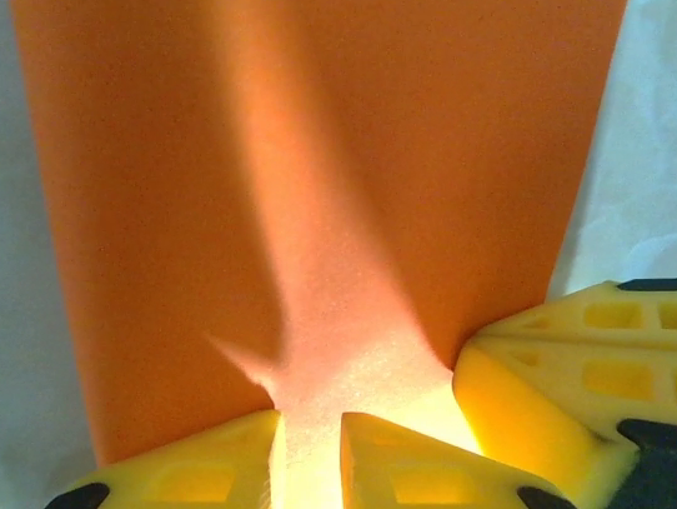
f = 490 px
(1) Depth reading at pixel 212,312? (Unit: inches) Return JSON.
Solution: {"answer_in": 3.0}
(2) Looking at this photo, what's the depth of pixel 489,31? (Unit: inches) Return JSON.
Solution: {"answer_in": 3.0}
(3) What's the camera depth reading for pixel 496,113? (Unit: inches) Return JSON.
Solution: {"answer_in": 3.3}
(4) What is the distance between the camera and pixel 131,189? (Unit: inches) Return JSON.
Solution: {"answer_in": 2.5}
(5) Quick one: pixel 598,228 nearer the lens than pixel 216,384? Return JSON.
Solution: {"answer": false}
(6) How far back from the lens is pixel 482,358? (Unit: inches) Return JSON.
Solution: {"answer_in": 3.9}
(7) Pixel 598,228 to pixel 212,312, how far? (Unit: inches) Return JSON.
Solution: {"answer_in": 3.4}
